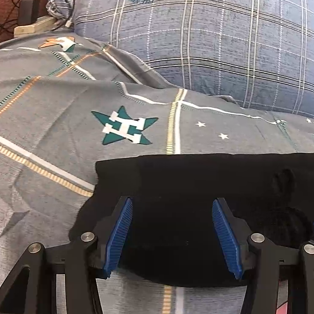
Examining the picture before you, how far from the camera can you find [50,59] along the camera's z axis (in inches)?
9.38

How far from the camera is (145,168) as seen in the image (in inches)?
7.24

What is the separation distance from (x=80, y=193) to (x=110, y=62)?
0.931 feet

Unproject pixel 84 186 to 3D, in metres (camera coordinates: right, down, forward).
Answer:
(-0.080, 0.033, 0.193)

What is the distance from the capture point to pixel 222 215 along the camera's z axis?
96 millimetres

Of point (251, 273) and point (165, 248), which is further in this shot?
point (165, 248)

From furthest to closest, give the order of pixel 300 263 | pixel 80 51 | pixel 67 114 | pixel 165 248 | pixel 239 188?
pixel 80 51 > pixel 67 114 > pixel 239 188 > pixel 165 248 > pixel 300 263

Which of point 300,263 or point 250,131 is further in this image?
point 250,131

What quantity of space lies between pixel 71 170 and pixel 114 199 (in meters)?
0.070

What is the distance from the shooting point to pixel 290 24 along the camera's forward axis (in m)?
0.289

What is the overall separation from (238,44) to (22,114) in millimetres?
426

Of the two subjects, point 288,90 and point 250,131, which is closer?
point 250,131

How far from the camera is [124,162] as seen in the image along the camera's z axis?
0.191 metres

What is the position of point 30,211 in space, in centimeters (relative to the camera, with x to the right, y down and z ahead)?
(-11.3, 4.8, 13.4)

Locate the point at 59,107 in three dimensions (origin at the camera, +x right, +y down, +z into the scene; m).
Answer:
(-0.129, -0.065, 0.217)

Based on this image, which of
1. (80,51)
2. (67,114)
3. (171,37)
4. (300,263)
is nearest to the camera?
(300,263)

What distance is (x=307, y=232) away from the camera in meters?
0.125

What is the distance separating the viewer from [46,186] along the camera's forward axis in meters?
0.160

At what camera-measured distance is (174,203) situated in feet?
0.519

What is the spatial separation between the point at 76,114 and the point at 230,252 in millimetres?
241

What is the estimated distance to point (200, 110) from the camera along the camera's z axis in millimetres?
344

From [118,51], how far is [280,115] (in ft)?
1.336

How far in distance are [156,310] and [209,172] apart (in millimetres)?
139
